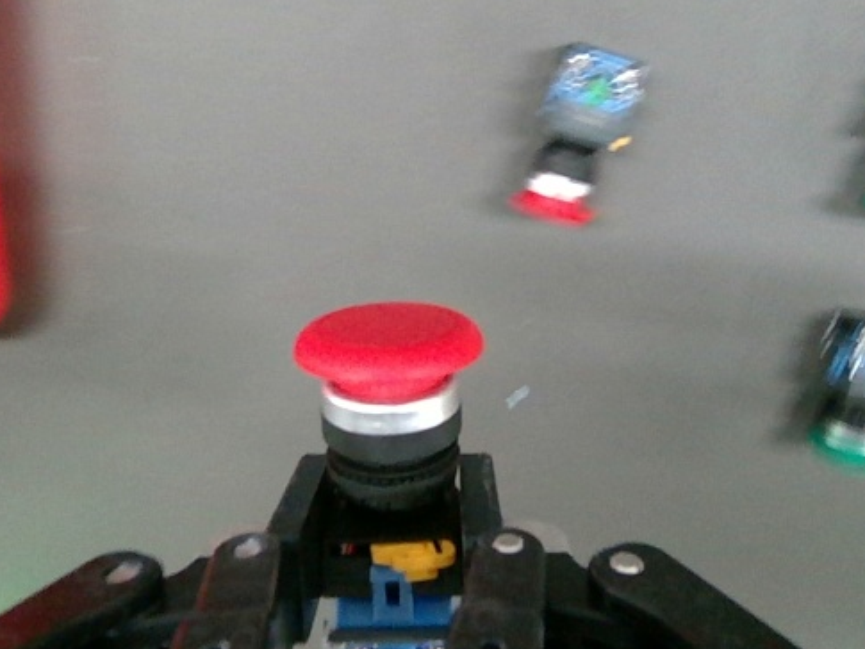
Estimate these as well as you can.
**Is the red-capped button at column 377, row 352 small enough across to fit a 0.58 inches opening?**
no

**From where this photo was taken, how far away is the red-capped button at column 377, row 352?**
5.2 inches

